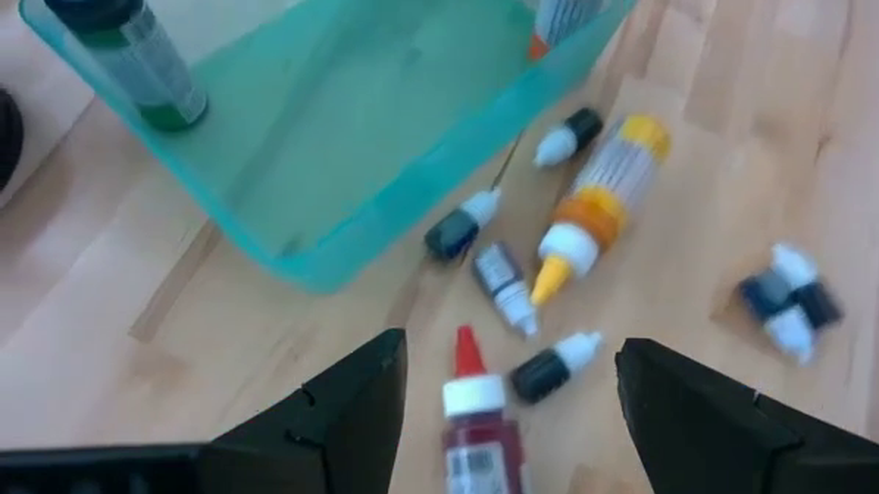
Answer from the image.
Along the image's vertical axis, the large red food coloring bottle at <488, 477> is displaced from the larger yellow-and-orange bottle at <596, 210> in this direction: down.
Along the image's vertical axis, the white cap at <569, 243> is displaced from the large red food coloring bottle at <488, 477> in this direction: up.
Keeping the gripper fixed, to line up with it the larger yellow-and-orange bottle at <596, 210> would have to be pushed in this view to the left.
